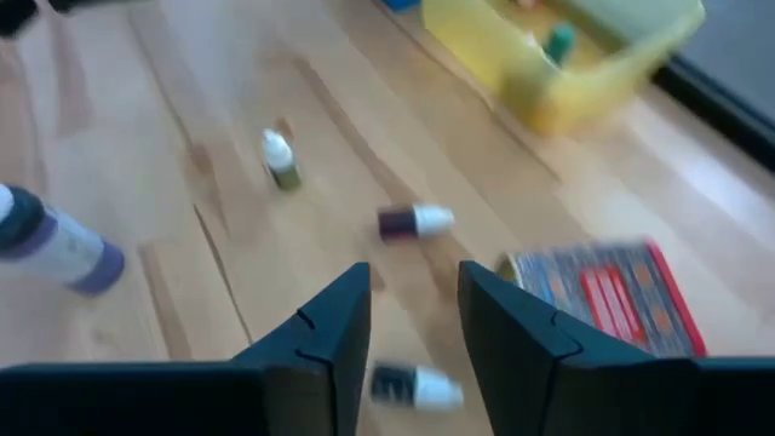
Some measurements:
Looking through the camera, the tiny dark vial seen at (x=413, y=222) is about 0.249 meters away.
